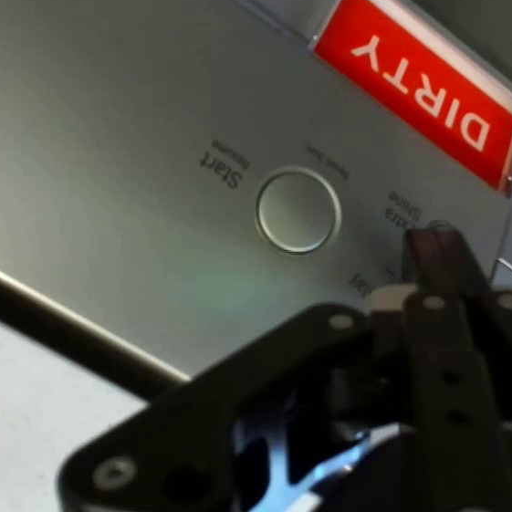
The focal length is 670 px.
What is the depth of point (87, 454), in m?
0.089
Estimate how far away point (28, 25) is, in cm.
15.4
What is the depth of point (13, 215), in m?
0.142
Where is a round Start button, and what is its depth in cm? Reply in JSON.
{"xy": [297, 211], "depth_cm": 16.7}
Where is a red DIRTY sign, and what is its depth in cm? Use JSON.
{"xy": [417, 82], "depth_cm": 21.3}
